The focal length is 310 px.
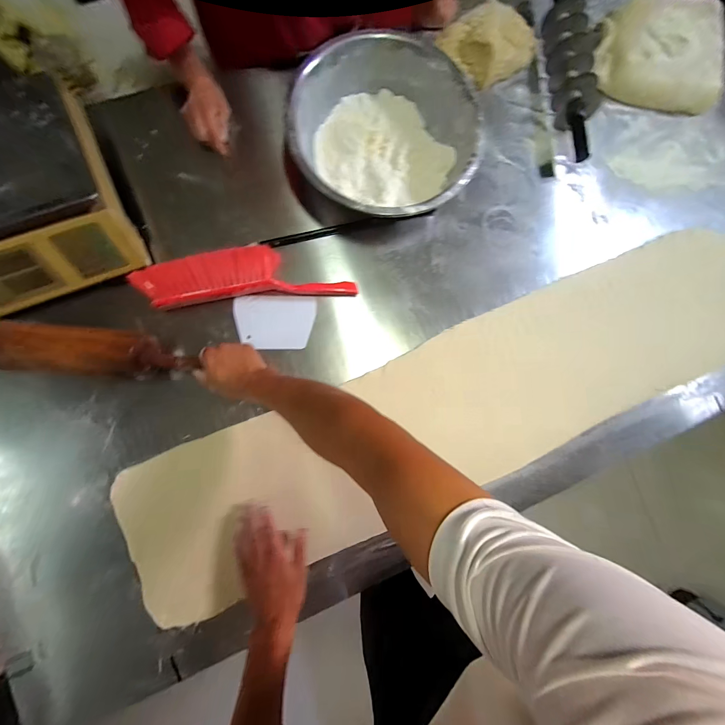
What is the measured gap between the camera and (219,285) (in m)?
0.554

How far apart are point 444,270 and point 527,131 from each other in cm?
39.7

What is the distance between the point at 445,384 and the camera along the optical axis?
0.600m

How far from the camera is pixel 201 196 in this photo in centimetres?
68.3

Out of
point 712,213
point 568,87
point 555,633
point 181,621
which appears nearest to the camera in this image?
point 555,633

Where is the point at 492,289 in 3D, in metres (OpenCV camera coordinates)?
(0.270, -0.151, 0.637)

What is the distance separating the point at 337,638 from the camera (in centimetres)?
137.0

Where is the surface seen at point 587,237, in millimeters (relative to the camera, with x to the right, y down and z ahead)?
(492, -274, 672)

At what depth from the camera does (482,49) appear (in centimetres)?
60.3

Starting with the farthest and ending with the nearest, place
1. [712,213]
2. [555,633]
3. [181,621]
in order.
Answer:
1. [712,213]
2. [181,621]
3. [555,633]

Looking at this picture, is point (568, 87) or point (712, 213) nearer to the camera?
point (568, 87)

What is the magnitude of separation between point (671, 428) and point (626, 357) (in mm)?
175

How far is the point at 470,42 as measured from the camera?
2.005 feet

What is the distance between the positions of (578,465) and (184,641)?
785 mm

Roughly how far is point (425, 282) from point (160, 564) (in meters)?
0.715

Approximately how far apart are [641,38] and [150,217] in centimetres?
117.2

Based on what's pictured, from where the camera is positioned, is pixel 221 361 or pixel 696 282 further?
pixel 696 282

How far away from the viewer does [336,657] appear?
4.380 feet

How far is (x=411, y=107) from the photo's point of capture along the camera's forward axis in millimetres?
652

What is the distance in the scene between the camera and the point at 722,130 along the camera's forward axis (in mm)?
729

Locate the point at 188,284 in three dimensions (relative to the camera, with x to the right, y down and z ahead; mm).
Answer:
(-307, -138, 541)

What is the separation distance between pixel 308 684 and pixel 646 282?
1.841 m

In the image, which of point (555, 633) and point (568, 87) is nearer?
point (555, 633)
